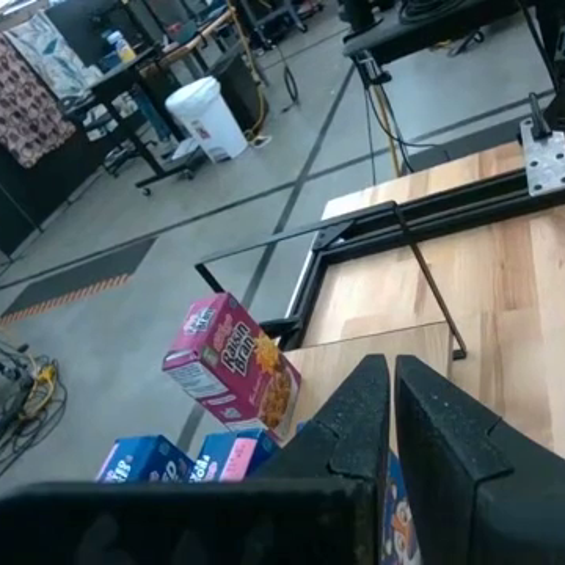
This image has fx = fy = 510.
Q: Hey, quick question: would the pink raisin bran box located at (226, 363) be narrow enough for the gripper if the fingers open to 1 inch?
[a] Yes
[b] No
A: [b]
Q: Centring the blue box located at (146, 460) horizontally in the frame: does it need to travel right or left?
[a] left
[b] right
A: [b]
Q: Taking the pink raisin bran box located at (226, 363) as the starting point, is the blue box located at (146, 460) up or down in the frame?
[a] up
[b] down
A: [b]
